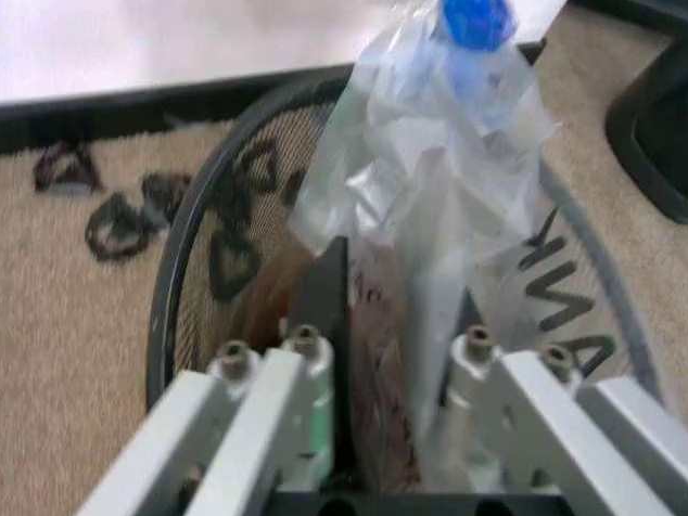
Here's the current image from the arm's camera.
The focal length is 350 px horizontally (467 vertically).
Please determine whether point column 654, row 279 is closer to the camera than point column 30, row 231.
no
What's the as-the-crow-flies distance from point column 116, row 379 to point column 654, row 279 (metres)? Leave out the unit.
0.780
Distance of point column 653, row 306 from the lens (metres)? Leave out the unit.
0.560
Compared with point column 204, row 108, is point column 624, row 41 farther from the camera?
yes
